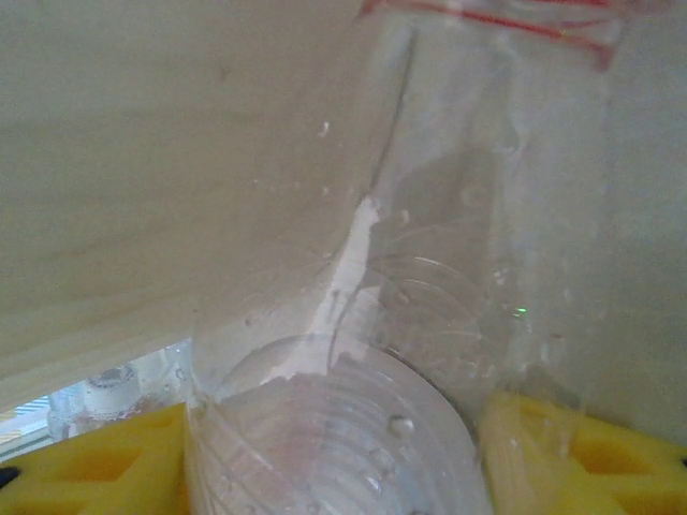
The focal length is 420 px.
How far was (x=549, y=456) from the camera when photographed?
0.06 m

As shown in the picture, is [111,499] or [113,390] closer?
[111,499]

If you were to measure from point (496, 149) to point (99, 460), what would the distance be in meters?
0.09

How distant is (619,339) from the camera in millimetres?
72

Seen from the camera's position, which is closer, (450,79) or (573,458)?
(573,458)

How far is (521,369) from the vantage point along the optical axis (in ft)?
0.28

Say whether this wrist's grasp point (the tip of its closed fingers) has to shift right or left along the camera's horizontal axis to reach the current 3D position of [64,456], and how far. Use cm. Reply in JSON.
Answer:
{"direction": "left", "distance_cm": 4.5}

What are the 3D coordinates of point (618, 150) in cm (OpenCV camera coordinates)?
(4.5, -1.7, 6.7)

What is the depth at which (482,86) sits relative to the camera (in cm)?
8.2

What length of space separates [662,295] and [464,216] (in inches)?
1.47

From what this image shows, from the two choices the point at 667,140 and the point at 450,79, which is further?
the point at 450,79

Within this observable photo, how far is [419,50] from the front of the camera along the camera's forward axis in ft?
0.29

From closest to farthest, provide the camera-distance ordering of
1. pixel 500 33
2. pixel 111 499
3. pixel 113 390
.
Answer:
pixel 111 499, pixel 500 33, pixel 113 390

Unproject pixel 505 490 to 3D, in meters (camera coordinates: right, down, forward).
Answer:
(0.031, 0.043, 0.077)

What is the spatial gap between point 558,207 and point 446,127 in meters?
0.03

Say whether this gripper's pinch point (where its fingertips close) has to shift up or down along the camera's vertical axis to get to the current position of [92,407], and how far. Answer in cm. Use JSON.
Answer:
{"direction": "down", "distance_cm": 4.9}

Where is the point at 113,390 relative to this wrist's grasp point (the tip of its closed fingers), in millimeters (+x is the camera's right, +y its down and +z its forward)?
(-133, 41, 151)

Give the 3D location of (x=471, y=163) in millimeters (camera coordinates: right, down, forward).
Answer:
(27, -20, 86)

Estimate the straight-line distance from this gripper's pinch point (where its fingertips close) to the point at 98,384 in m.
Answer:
0.20

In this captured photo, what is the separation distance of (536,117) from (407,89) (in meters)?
0.03

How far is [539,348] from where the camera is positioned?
0.273 ft

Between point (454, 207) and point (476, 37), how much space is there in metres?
0.03

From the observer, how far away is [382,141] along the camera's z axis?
0.325 ft

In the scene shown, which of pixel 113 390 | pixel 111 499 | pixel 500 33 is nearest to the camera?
pixel 111 499

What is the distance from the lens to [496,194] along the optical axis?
8.4 centimetres

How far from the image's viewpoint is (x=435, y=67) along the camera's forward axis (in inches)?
3.47

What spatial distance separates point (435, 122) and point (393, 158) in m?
0.01
